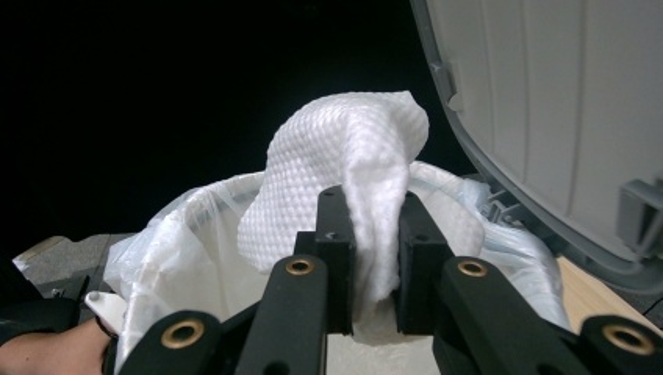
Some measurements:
The surface at 171,217 — depth? Answer in m.
~0.209 metres
Work out how far the surface at 646,67 is from the camera's viewpoint. Answer in m.
~0.093 metres
Pick the farther one: the surface at 433,291 or the surface at 372,163.
The surface at 372,163
